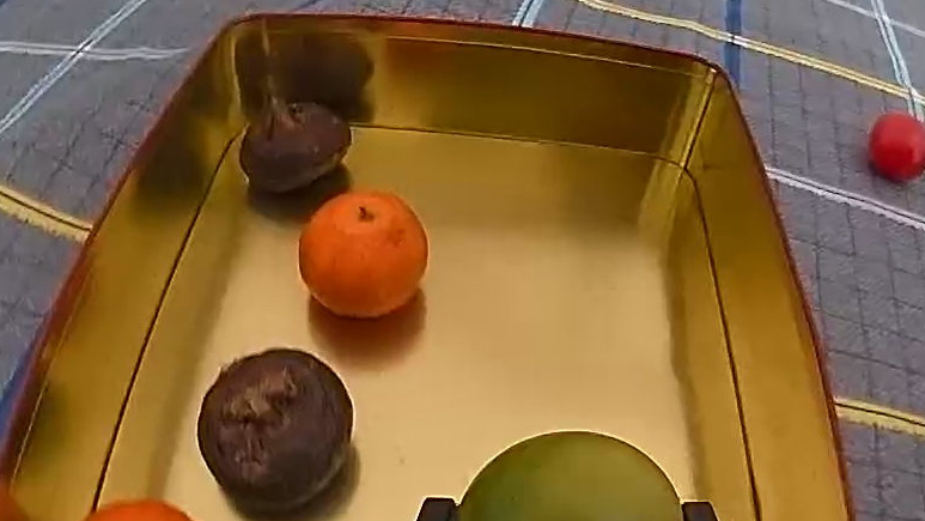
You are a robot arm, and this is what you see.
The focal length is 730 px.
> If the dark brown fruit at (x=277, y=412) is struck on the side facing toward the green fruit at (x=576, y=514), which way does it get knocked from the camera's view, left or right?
left
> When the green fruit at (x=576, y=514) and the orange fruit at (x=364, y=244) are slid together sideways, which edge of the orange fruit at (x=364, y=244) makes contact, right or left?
right
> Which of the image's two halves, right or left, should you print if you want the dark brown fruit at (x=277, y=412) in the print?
left
